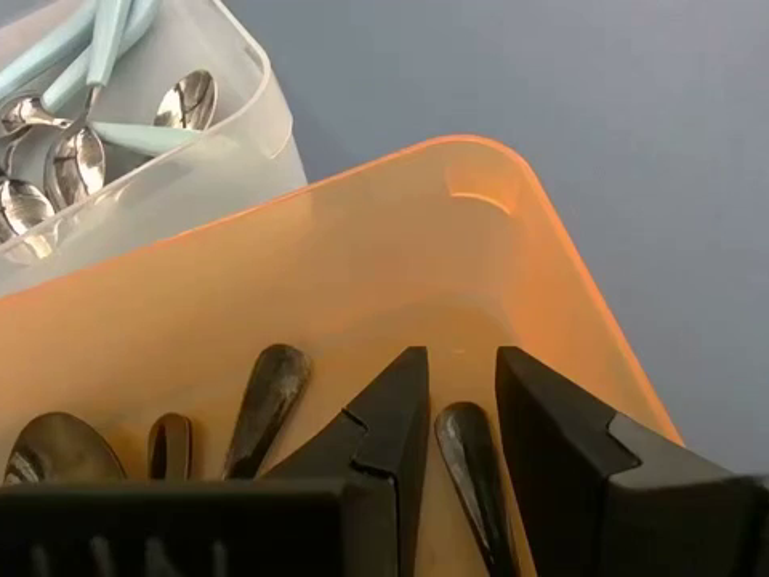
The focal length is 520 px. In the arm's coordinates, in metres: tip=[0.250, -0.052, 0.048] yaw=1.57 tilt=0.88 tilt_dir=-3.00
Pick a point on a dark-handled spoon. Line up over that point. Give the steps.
Dark-handled spoon: pixel (460, 425)
Where the gripper would land: (489, 423)
Gap right in the image: about -0.008 m
Gap up in the image: about -0.001 m
Image right, in the arm's axes = (cos(yaw), sin(yaw)) = (cos(1.57), sin(1.57)) = (0.001, 1.000)
Image up, in the arm's axes = (-sin(yaw), cos(yaw)) = (-1.000, 0.001)
Move = gap right * image right + gap up * image up = -0.008 * (0.001, 1.000) + (-0.001) * (-1.000, 0.001) = (0.001, -0.008) m
Goal = tip + move = (0.250, -0.052) + (0.001, -0.008) = (0.251, -0.060) m
Length of the move = sqrt(0.001^2 + (-0.008)^2) = 0.008 m
Already lined up (within 0.02 m)? 0.008 < 0.02, so yes
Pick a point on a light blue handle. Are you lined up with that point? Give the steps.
Light blue handle: pixel (64, 40)
Where the gripper would land: (489, 423)
Gap right in the image: about -0.207 m
Gap up in the image: about 0.205 m
Image right, in the arm's axes = (cos(yaw), sin(yaw)) = (cos(1.57), sin(1.57)) = (0.001, 1.000)
Image up, in the arm's axes = (-sin(yaw), cos(yaw)) = (-1.000, 0.001)
Move = gap right * image right + gap up * image up = -0.207 * (0.001, 1.000) + 0.205 * (-1.000, 0.001) = (-0.205, -0.207) m
Goal = tip + move = (0.250, -0.052) + (-0.205, -0.207) = (0.045, -0.259) m
Length of the move = sqrt((-0.205)^2 + (-0.207)^2) = 0.291 m
Lined up (within 0.02 m)? 0.291 >= 0.02, so no
